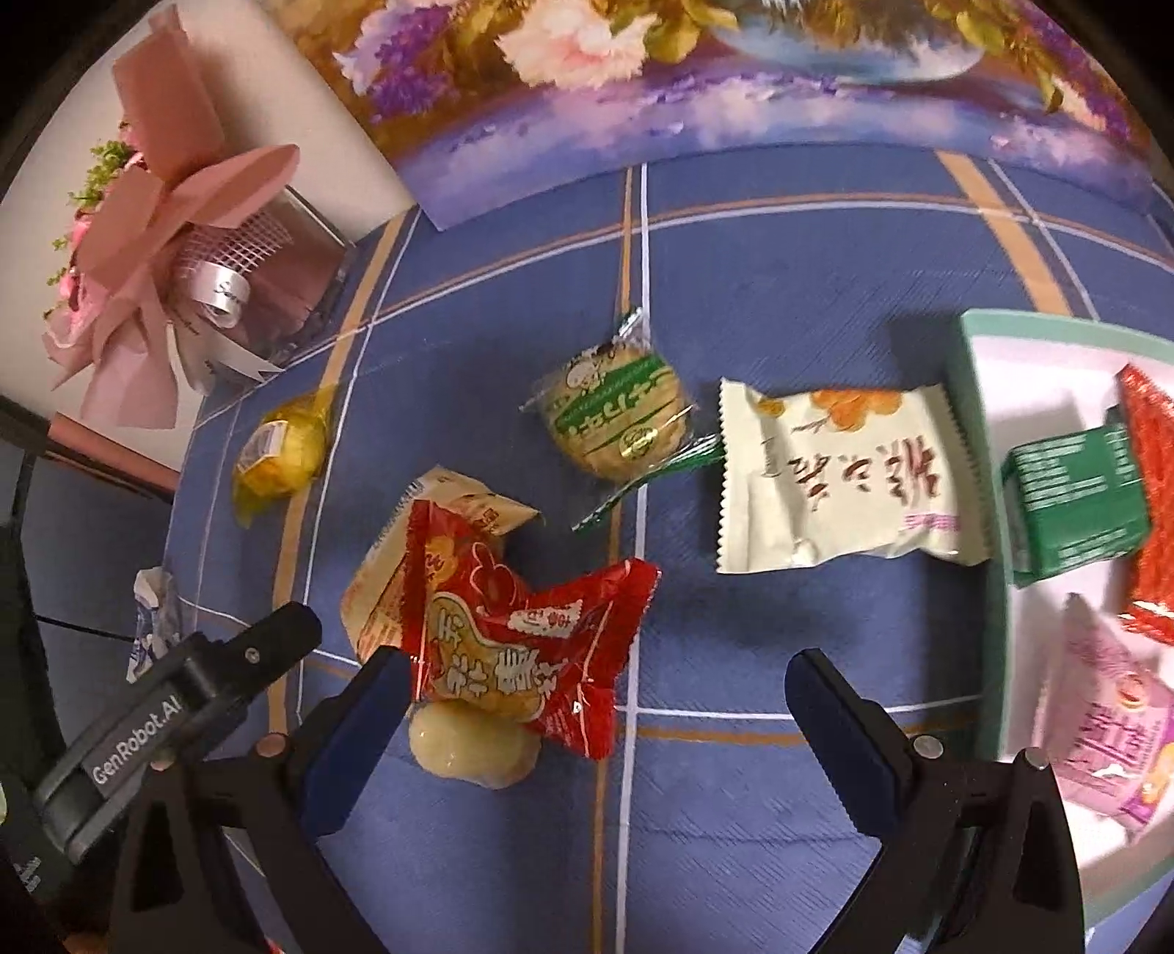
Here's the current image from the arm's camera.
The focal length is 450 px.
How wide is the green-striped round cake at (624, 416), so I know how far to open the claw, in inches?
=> About 1.9 in.
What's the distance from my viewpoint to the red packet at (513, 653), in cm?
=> 11.5 cm from the camera.
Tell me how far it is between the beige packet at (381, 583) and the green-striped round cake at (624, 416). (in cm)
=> Estimated: 10.3 cm.
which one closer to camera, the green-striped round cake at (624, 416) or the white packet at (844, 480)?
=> The closer one is the white packet.
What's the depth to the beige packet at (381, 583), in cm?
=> Depth: 14.5 cm.
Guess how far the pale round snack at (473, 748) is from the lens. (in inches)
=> About 5.2 in.
